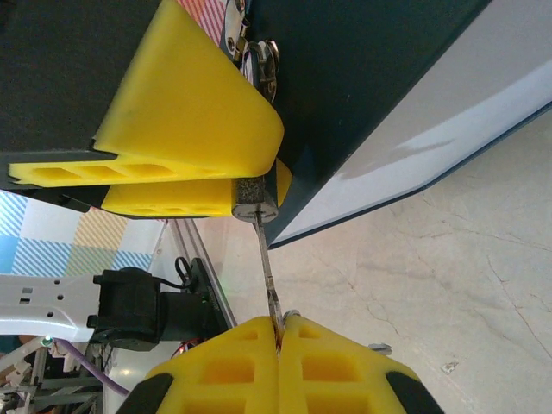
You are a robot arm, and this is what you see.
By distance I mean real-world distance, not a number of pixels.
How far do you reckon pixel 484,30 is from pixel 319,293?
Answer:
approx. 0.264 m
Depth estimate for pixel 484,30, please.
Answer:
approx. 0.062 m
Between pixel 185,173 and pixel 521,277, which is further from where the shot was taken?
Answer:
pixel 521,277
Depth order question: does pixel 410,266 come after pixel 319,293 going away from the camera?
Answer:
no
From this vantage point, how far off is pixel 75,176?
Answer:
approx. 0.080 m
